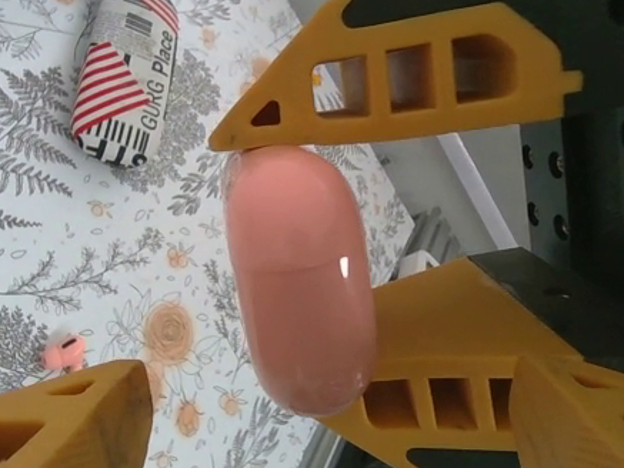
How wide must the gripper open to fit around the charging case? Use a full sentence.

To fit around the charging case, the fingers should spread 0.021 meters.

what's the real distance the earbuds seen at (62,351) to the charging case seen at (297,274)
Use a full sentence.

The charging case lies at a distance from the earbuds of about 0.269 meters.

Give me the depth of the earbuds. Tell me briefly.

The earbuds sit 0.299 meters from the camera.

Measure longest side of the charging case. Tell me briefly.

Physically, the charging case is about 0.043 meters in length.

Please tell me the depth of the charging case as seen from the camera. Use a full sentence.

The distance from the camera to the charging case is 0.080 meters.

